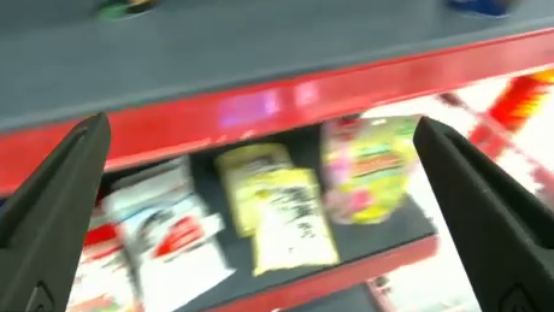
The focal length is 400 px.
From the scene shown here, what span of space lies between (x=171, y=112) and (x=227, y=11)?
147 mm

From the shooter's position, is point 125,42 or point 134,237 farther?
point 134,237

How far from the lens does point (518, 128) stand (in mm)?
666

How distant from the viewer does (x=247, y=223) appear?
0.69m

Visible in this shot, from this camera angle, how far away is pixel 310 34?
1.172ft

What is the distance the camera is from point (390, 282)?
120.1 centimetres

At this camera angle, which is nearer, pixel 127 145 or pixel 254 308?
pixel 127 145

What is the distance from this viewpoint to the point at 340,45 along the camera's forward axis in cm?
34.6

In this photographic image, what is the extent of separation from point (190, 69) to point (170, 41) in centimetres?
5.0

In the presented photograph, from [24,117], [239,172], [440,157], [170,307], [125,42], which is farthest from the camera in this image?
[239,172]

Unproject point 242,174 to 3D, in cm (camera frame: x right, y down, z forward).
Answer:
(-6.8, 3.5, 75.0)

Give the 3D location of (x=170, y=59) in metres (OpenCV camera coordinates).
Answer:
(-0.089, -0.080, 0.319)

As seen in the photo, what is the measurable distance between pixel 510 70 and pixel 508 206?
35.9 centimetres

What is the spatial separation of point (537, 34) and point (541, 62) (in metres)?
0.03

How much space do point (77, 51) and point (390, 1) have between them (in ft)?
1.00

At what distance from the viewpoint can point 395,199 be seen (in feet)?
2.32

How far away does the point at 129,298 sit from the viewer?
57.6cm

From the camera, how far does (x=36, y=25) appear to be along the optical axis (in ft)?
1.16

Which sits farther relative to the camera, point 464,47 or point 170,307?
point 170,307

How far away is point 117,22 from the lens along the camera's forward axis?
362 millimetres

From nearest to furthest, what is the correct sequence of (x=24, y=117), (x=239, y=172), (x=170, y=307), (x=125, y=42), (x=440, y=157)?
(x=440, y=157) → (x=24, y=117) → (x=125, y=42) → (x=170, y=307) → (x=239, y=172)

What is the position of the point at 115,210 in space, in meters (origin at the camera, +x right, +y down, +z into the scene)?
(-0.268, 0.090, 0.630)

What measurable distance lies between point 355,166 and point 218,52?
14.78 inches
